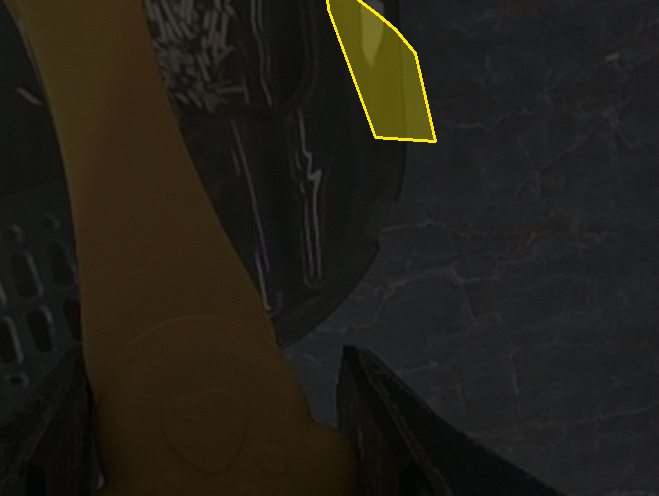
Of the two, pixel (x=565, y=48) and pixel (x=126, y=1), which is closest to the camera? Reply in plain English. That would be pixel (x=126, y=1).
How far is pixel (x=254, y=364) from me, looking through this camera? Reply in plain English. The depth is 0.118 metres.
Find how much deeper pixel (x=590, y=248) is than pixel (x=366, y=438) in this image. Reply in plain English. Roughly 0.225 metres.
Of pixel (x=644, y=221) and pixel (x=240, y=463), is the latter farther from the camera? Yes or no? No
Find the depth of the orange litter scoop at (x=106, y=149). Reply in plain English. 0.119 metres, roughly.
